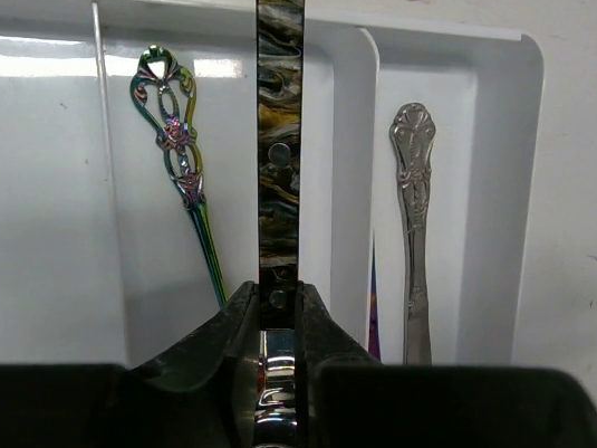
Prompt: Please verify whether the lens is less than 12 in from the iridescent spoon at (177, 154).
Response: yes

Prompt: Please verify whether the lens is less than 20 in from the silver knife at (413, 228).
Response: yes

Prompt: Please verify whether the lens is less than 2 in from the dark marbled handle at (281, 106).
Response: no

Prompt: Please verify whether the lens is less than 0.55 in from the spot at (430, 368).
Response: no

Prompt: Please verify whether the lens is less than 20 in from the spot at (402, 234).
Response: yes

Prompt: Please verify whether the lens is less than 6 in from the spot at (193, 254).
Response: no

